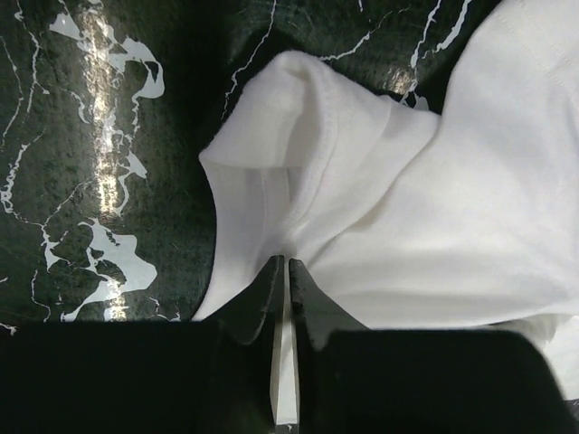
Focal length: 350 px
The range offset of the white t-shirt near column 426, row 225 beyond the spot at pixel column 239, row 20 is 53 mm.
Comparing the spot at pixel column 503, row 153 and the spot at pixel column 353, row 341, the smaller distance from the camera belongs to the spot at pixel column 353, row 341.
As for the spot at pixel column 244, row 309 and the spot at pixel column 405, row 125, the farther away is the spot at pixel column 405, row 125.
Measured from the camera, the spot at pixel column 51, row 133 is 107 mm away.
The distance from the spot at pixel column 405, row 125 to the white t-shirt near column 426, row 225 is 51 mm.
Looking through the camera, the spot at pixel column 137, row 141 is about 115 mm away.
